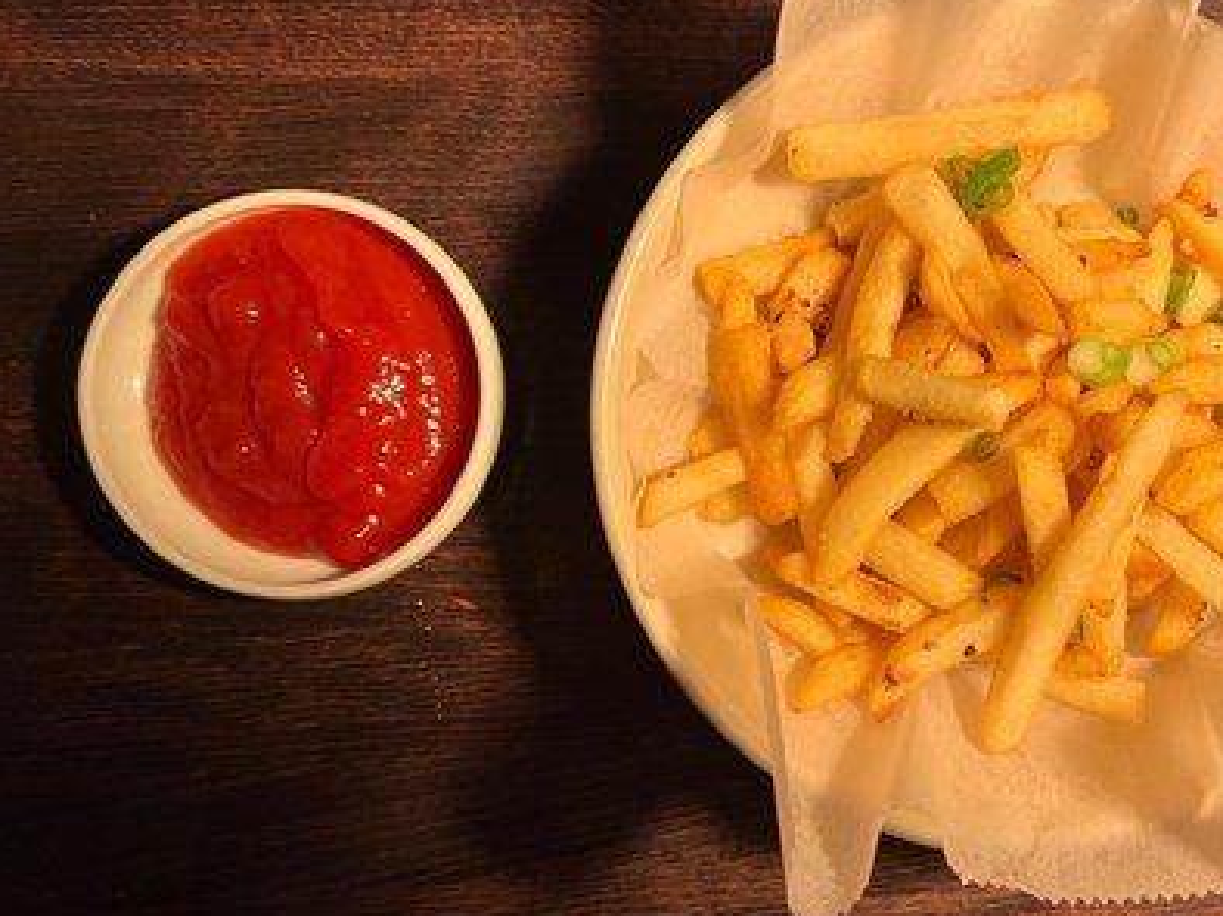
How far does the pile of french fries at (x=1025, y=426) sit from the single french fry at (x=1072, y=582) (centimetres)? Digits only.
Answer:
3.2
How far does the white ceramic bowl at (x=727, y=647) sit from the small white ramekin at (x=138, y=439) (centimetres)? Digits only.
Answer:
13.5
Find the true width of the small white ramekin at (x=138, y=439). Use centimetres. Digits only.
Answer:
8.5
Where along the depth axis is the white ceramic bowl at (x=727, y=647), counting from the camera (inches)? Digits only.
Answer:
19.3
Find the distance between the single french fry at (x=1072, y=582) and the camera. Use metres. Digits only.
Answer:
0.443
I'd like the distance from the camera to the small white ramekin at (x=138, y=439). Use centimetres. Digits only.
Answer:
50.8
